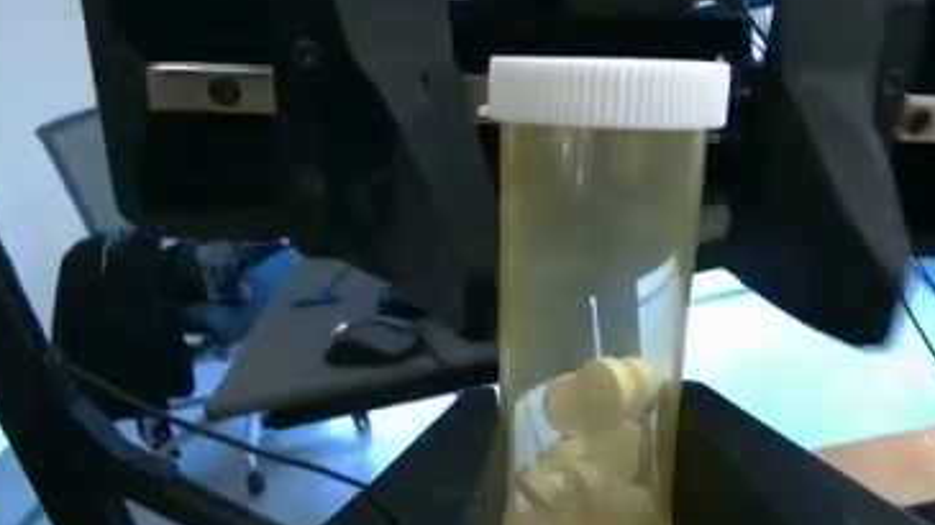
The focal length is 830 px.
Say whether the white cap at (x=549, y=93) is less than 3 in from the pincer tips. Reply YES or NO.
YES
